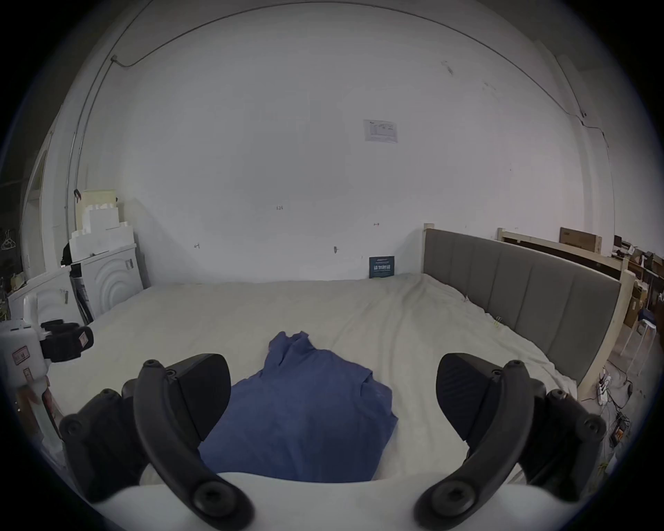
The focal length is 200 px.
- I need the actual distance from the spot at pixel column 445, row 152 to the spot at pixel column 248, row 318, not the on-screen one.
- About 62.9 inches.
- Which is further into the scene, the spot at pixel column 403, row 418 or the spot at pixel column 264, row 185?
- The spot at pixel column 264, row 185.
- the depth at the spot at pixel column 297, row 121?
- About 40.5 inches.
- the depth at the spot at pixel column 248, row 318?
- About 28.9 inches.
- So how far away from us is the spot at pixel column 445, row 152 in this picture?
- About 43.8 inches.
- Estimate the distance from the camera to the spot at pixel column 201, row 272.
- About 48.4 inches.
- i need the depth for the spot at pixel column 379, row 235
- About 49.2 inches.
